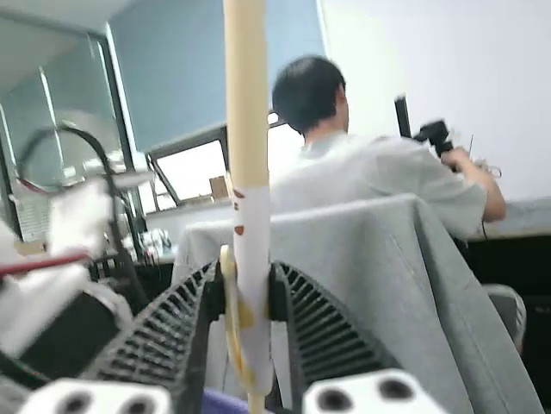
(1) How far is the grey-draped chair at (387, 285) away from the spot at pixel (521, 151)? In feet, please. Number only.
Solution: 5.0
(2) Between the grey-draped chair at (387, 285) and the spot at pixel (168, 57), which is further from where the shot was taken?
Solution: spot at pixel (168, 57)
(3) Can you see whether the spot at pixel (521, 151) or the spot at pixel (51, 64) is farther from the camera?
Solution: spot at pixel (51, 64)
